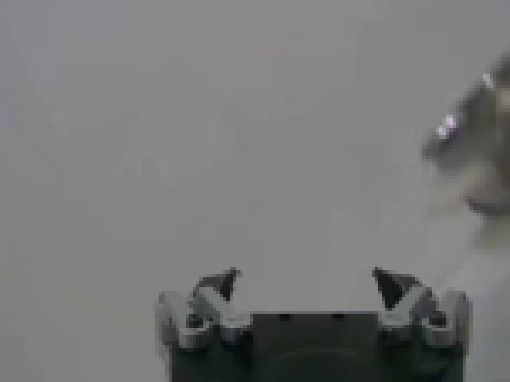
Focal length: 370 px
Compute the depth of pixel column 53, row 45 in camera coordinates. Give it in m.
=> roughly 0.656 meters
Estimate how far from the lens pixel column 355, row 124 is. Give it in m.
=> roughly 0.632 meters
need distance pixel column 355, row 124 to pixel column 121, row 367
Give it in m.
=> roughly 0.579 meters
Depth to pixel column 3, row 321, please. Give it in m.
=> roughly 0.664 meters
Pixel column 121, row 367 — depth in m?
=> roughly 0.640 meters
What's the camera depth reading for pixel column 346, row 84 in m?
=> roughly 0.644 meters
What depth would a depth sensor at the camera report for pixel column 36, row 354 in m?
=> roughly 0.658 meters
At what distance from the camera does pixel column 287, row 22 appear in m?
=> roughly 0.659 meters
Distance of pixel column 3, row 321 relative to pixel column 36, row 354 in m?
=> roughly 0.079 meters
